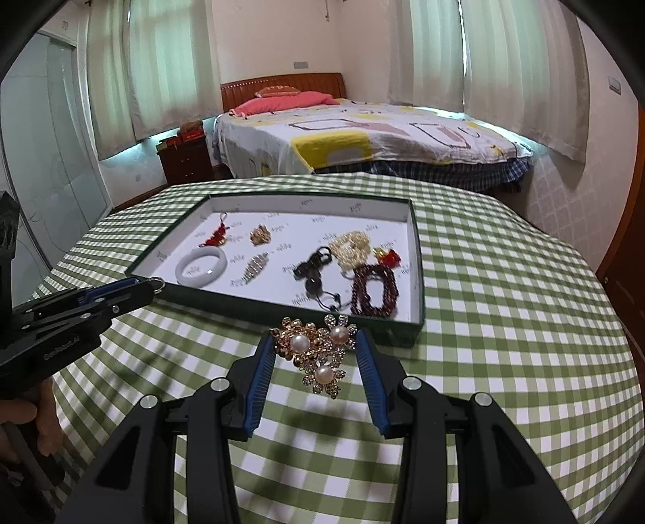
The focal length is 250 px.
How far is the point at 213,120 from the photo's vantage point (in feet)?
6.21

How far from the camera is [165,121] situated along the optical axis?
5.488 feet

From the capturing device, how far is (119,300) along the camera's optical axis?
0.13 m

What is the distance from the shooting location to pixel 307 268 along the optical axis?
256 mm

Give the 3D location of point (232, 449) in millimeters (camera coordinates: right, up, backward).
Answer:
(-57, -121, -135)

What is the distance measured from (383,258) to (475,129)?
131.0cm

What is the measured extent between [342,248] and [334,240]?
0.070ft

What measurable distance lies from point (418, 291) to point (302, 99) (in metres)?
2.23

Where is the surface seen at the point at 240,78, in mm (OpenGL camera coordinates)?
(-743, 1999, -1803)

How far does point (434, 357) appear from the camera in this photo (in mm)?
178

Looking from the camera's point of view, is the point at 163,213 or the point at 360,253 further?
the point at 163,213

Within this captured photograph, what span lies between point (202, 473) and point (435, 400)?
6.7 cm

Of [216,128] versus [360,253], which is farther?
[216,128]

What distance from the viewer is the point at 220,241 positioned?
1.042 feet

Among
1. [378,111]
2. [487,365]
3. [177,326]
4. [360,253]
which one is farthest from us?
[378,111]

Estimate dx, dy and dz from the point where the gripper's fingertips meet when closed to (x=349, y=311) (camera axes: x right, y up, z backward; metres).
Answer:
(0.030, 0.005, -0.090)

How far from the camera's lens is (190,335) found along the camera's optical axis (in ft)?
0.70

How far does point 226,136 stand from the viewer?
137.4cm

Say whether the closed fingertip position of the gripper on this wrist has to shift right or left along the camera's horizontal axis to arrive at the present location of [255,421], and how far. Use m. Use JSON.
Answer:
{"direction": "left", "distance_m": 0.020}

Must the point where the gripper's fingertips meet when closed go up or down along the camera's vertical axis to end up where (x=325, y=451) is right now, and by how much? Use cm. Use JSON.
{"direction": "down", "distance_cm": 7.9}

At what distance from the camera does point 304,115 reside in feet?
3.73

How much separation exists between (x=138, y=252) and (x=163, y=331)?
0.696ft

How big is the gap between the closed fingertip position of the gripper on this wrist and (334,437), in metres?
0.07

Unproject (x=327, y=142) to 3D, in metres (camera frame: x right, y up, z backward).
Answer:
(0.031, 0.329, -0.543)

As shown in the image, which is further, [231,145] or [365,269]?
[231,145]

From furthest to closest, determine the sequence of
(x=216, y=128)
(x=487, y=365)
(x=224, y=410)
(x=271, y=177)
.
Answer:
(x=216, y=128), (x=271, y=177), (x=487, y=365), (x=224, y=410)

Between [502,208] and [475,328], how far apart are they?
1.270 ft
